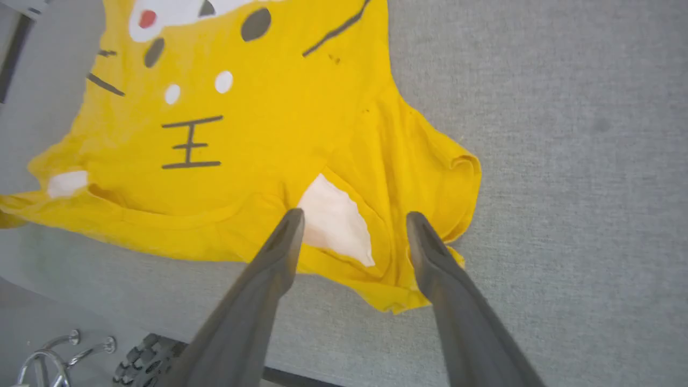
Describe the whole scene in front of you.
My two dark gripper fingers are over a bright yellow garment printed with a cartoon face, which is spread on a plain grey surface. The garment has white patches near its edge, and some folds on its right side. At the lower left, past the edge of the surface, there are some shiny curved metal pieces and a black textured object.
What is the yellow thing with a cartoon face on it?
It looks like a yellow piece of children's clothing, spread out upside down.
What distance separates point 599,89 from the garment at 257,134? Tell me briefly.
Roughly 8.3 inches in a straight line.
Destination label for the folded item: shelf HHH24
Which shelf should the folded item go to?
The folded item should go to shelf HHH24.
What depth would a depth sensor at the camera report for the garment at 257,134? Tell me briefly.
Estimated at 7.7 inches.
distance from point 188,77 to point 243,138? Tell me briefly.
Around 3.4 inches, point to point.
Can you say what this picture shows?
A yellow garment with a cartoon animal face lies on a grey surface, with two dark gripper fingers reaching over it.
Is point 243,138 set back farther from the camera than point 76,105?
no
